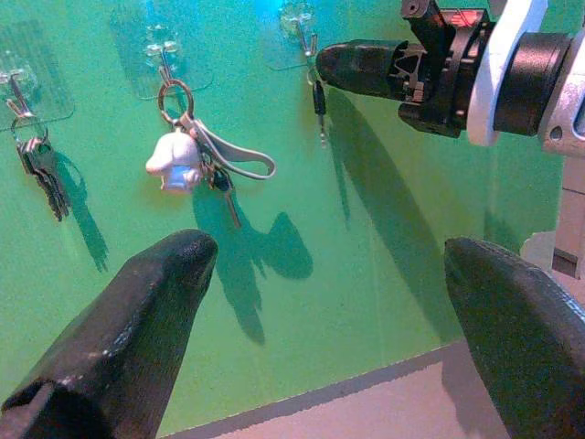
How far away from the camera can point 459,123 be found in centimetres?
18.8

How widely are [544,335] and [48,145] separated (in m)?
0.26

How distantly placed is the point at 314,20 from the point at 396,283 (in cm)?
22.1

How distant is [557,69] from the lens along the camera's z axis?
158 mm

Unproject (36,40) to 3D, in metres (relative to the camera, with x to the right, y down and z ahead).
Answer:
(-0.148, -0.101, 0.214)

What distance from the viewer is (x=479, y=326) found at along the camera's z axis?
8.4 cm

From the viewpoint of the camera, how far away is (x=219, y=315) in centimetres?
30.0

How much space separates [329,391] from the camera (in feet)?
1.19

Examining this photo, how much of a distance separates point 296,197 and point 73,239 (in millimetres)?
157

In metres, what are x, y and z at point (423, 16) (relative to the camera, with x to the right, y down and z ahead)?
(0.055, -0.087, 0.161)

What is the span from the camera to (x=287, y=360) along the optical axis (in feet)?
1.09

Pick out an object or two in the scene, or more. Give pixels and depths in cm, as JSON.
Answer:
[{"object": "small key", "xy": [320, 101], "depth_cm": 26.0}]

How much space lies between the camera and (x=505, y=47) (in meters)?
0.16

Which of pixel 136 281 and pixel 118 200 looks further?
pixel 118 200

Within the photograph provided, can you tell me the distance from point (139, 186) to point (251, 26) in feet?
0.42

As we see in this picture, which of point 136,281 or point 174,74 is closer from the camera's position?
point 136,281

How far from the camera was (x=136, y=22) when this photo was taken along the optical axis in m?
0.22
